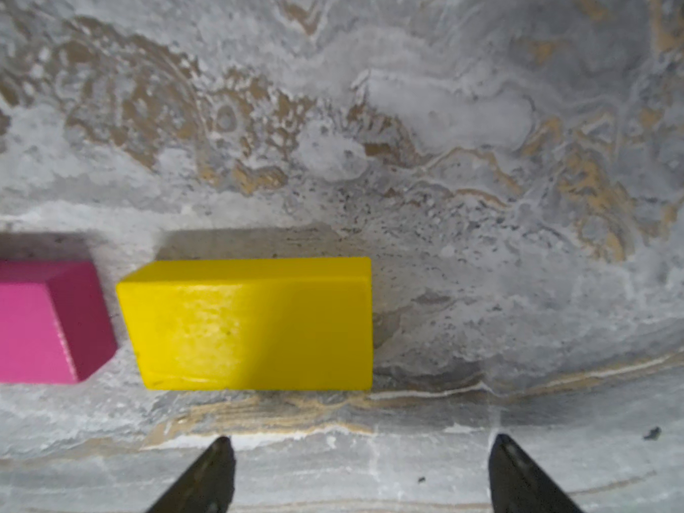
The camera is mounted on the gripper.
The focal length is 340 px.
Let me check the distance from pixel (181, 349) to pixel (138, 230). I need it in m.
0.033 m.

is pixel (3, 465) further away than 0.2 m from cam
Answer yes or no.
No.

Estimate the distance from the camera to pixel (181, 349). I need it in m.
0.088 m.

Depth estimate for pixel (20, 363), please. I need it in m.
0.095 m.

Next, the distance between pixel (225, 260) and pixel (492, 95). I need it in m.
0.078 m.

What is the distance between the camera and pixel (225, 260) (m)?
0.094 m.

